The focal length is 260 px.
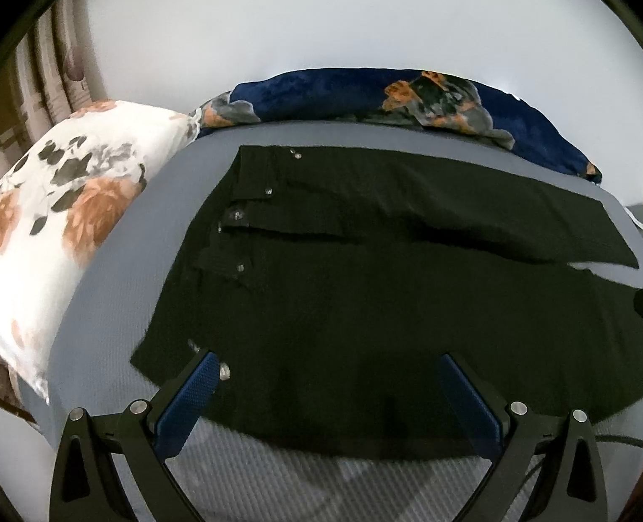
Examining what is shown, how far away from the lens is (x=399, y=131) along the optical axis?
1.434 feet

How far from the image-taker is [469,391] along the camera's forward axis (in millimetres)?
73

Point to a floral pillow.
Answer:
(66, 210)

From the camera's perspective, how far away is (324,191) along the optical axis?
0.295 metres

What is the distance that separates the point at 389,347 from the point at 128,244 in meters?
0.354

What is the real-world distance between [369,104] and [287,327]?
0.432 m

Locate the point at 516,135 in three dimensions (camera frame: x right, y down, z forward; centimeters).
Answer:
(39.1, -26.4, 36.7)

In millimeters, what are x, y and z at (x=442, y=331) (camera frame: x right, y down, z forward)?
(99, 57, 191)

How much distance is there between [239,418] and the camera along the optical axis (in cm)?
15.5

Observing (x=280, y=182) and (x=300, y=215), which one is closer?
(x=300, y=215)

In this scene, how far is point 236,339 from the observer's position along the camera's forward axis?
0.191m

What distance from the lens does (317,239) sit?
25.4 cm

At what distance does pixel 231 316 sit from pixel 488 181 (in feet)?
1.296

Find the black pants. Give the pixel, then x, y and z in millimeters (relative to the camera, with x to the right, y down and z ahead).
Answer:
[369, 294], at (40, 28, 215)

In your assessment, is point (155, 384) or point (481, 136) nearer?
point (155, 384)

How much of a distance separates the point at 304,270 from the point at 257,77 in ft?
1.735

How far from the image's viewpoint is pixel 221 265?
9.23 inches

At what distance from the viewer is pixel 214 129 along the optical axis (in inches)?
19.61
